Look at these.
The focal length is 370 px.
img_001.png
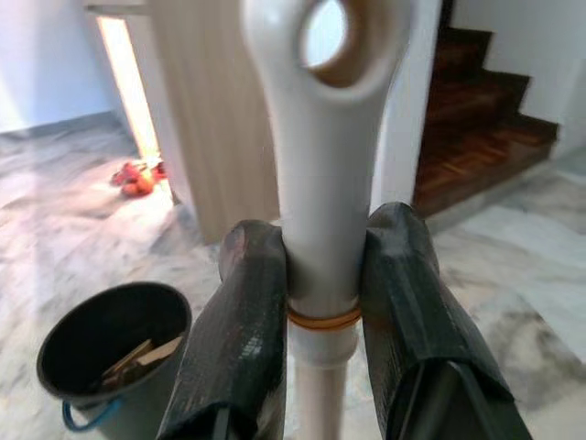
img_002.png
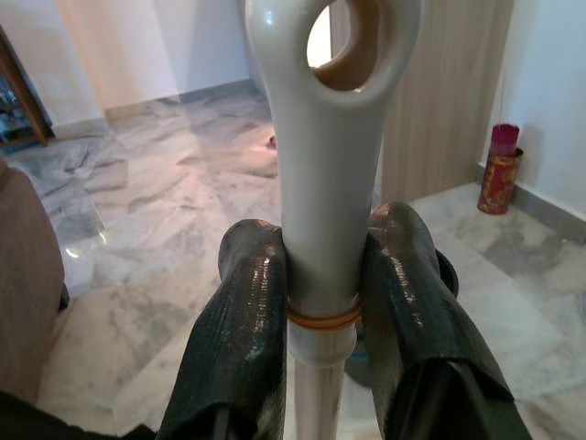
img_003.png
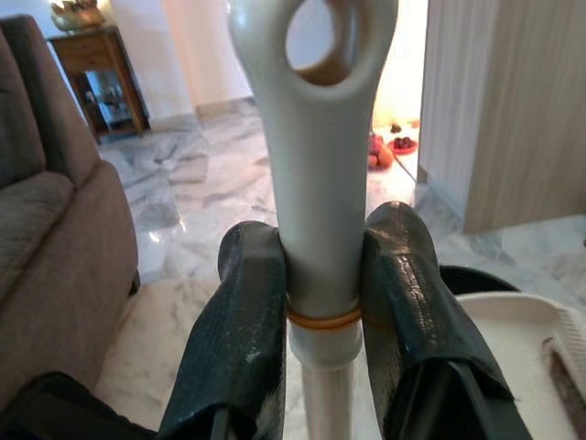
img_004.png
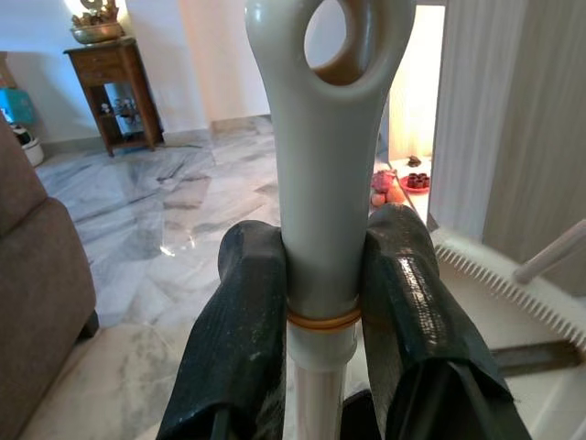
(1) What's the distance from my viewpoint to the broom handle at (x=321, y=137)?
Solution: Measured from the camera, the broom handle at (x=321, y=137) is 6.9 centimeters away.
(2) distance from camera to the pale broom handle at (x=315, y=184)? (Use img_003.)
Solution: The estimated depth of the pale broom handle at (x=315, y=184) from the camera is 7.4 centimeters.
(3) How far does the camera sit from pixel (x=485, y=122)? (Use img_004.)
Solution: The range from the camera to pixel (x=485, y=122) is 86.3 centimeters.
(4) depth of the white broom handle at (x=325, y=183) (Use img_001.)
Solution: The white broom handle at (x=325, y=183) appears at a camera distance of 7.3 centimeters.
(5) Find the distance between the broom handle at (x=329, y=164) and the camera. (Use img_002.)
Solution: From the lens, the broom handle at (x=329, y=164) is about 6.9 centimeters away.
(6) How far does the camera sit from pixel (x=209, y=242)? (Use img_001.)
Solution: The distance between the lens and pixel (x=209, y=242) is 137.7 centimeters.
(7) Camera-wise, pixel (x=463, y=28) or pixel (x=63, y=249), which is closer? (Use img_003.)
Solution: Between pixel (x=463, y=28) and pixel (x=63, y=249), the one closer to the camera is pixel (x=63, y=249).
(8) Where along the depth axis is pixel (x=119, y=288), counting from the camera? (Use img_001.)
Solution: The distance from the camera to pixel (x=119, y=288) comes out to 83.5 centimeters.
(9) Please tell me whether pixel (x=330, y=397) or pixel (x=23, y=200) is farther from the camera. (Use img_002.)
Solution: Of pixel (x=330, y=397) and pixel (x=23, y=200), the one farther from the camera is pixel (x=23, y=200).
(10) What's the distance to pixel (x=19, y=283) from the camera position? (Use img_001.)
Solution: The range from the camera to pixel (x=19, y=283) is 126.3 centimeters.
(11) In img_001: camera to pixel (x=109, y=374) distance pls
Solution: The depth of pixel (x=109, y=374) is 85.0 centimeters.
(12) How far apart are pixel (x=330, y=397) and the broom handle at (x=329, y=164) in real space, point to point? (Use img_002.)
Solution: The Euclidean distance from pixel (x=330, y=397) to the broom handle at (x=329, y=164) measures 10.2 centimeters.
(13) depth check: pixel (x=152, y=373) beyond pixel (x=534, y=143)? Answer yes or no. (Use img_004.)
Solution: Yes
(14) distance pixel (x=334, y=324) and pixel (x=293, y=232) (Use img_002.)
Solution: The estimated distance from pixel (x=293, y=232) to pixel (x=334, y=324) is 2.9 centimeters.
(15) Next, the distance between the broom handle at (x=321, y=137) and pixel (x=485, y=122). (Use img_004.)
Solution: Between the broom handle at (x=321, y=137) and pixel (x=485, y=122), the distance is 92.8 centimeters.
